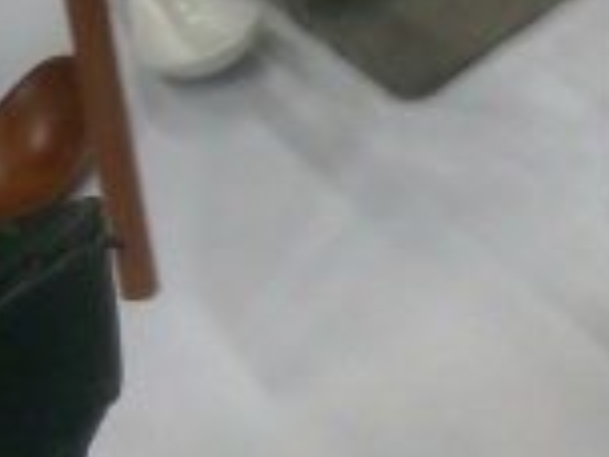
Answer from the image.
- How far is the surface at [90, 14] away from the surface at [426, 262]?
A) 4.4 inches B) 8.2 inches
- A) 4.4 inches
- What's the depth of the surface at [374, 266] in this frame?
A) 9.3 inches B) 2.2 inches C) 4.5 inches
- A) 9.3 inches
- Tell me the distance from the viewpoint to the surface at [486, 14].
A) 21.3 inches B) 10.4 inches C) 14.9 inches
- B) 10.4 inches
